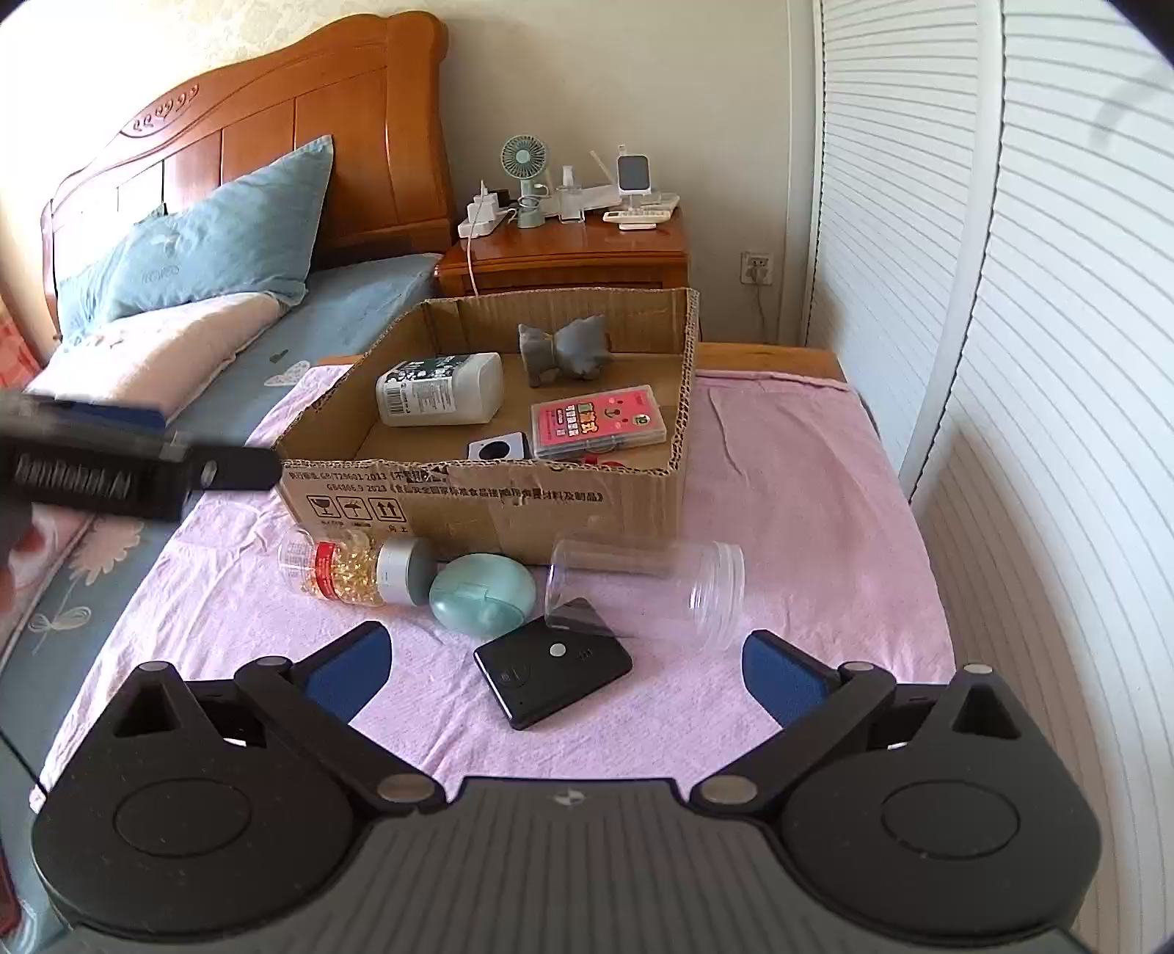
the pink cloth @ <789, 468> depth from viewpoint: 355 millimetres
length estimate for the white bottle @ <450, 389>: 96 millimetres
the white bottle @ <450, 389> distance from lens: 368 millimetres
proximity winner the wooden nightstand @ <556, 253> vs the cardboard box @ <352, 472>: the cardboard box
